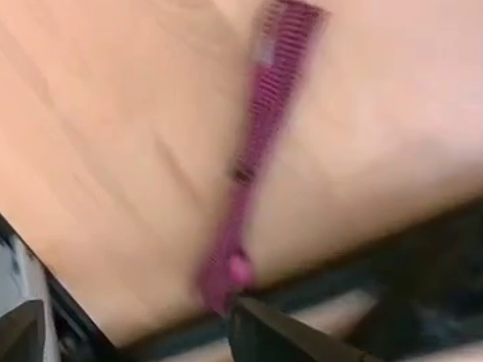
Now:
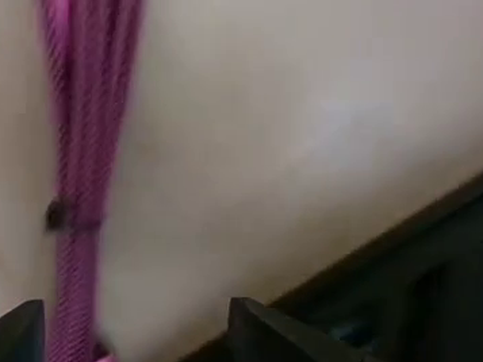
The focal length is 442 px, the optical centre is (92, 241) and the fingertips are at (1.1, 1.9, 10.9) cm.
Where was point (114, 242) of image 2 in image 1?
[265, 193]
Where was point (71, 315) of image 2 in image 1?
[229, 229]
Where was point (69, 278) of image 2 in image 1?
[236, 209]
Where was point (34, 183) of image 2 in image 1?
[225, 151]
